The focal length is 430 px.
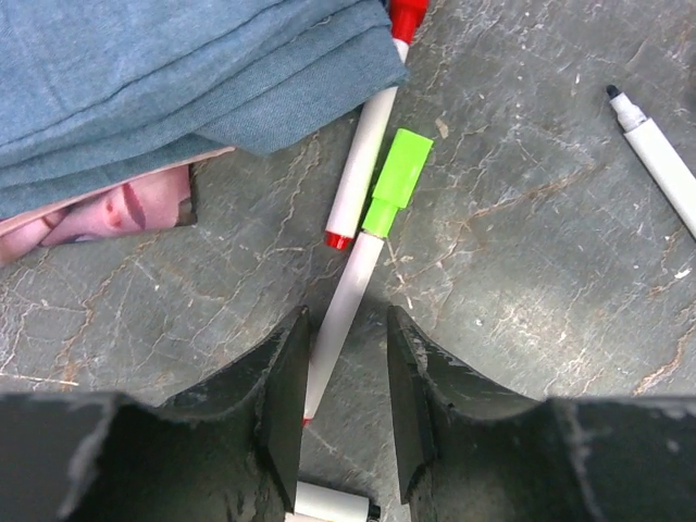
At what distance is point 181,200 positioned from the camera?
0.142 meters

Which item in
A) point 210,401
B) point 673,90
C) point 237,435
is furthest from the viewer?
point 673,90

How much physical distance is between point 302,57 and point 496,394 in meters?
0.101

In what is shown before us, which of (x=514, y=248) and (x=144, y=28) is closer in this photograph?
(x=144, y=28)

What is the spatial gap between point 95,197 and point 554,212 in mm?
156

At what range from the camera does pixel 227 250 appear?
15.0 cm

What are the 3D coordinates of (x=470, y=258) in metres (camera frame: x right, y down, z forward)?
(0.041, -0.001, 0.150)

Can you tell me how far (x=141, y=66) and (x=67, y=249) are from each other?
7.8cm

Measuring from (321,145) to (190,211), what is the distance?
5.0 centimetres

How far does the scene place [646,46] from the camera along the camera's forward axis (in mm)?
146

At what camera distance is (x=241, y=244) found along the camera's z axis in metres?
0.150

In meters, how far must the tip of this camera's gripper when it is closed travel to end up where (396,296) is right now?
0.018

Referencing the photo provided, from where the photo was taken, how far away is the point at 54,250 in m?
0.151

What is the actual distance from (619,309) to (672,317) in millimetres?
20

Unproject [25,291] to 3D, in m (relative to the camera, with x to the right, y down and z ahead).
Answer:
(-0.119, 0.011, 0.151)

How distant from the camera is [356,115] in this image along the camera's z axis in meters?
0.147

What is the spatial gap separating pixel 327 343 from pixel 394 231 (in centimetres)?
4.5

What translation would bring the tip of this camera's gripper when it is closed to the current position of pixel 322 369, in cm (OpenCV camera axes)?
(-0.8, 1.7, -0.7)

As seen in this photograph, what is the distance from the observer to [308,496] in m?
0.148

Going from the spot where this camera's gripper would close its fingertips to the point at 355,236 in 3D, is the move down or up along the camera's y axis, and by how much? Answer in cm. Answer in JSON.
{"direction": "up", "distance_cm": 2.8}

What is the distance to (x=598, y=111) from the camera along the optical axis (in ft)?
0.483

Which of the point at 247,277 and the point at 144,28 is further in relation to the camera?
the point at 247,277

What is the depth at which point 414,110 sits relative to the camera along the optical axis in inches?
5.81

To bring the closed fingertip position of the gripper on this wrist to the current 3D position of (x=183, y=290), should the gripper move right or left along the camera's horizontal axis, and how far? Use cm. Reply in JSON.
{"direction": "left", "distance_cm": 5.9}

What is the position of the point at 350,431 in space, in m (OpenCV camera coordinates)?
(-0.001, 0.062, 0.153)

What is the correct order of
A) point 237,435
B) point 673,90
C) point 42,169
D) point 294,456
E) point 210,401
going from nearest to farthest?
point 237,435
point 210,401
point 294,456
point 42,169
point 673,90
